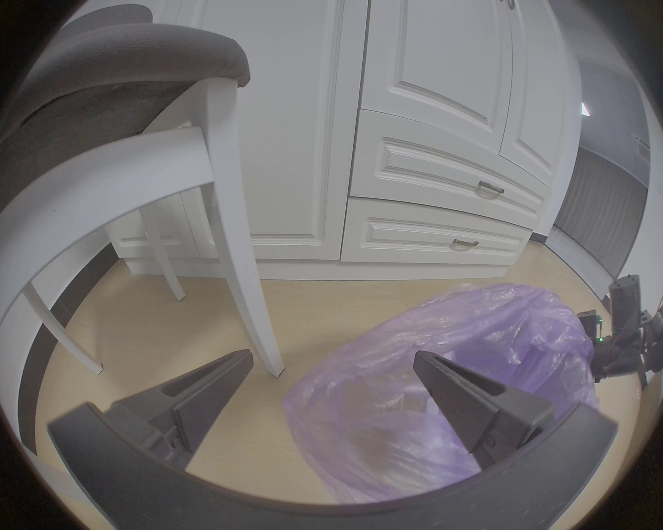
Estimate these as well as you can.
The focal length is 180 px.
**Is the point at (382, 150) or the point at (417, 194) the nearer one?**
the point at (382, 150)

**Checking: how far is the point at (185, 178) from my camera right now? A rough figure will do. Spell it out.**
three inches

**Which is at a greater distance from the camera, the point at (344, 298) or the point at (207, 160)?**
the point at (344, 298)

**Find the distance between the point at (184, 316) and the camera. A rough figure will do. Spell it out.**
fifteen inches

**Under 9.3 inches from the camera, the point at (450, 218)?**
no

**Give the 3D distance separating the point at (417, 194) and the point at (382, 150). A rough figure will do. Spell it out.**
five inches

